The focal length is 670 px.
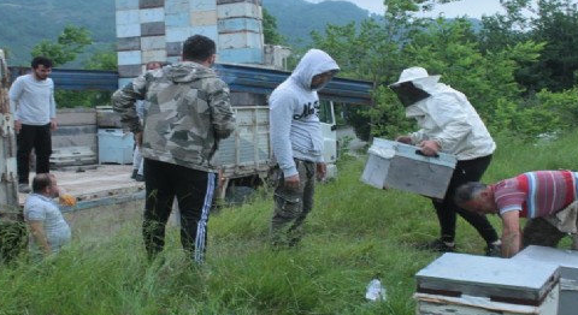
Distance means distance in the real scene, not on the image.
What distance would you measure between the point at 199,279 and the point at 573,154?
9.72 metres

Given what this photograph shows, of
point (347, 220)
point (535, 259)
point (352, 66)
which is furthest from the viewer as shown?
point (352, 66)

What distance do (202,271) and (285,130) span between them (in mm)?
1355

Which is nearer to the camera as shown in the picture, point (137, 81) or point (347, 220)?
point (137, 81)

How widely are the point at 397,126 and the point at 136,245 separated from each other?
9323 mm

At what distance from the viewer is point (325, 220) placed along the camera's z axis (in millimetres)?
7081

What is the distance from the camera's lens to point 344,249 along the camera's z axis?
556cm

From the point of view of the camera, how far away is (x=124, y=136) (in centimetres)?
1107

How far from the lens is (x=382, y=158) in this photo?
18.2ft

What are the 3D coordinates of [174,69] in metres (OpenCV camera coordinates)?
(-0.79, -0.61, 4.58)

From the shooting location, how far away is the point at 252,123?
10.2 m

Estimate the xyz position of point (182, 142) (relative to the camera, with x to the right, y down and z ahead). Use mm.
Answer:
(-712, -100, 4459)

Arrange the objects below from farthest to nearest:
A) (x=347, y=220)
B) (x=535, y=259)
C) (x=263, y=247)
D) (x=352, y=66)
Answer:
(x=352, y=66), (x=347, y=220), (x=263, y=247), (x=535, y=259)

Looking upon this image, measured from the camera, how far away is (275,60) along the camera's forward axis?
15.7m

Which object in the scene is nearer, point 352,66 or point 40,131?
point 40,131

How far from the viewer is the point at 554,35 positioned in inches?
1251

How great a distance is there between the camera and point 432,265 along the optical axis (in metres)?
3.88

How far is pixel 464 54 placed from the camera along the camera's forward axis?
13329mm

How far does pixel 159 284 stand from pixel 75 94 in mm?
18010

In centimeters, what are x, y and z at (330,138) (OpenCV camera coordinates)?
(72, -33, 1176)

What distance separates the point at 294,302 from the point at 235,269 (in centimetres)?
47

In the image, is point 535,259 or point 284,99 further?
point 284,99

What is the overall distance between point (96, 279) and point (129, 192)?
13.4ft
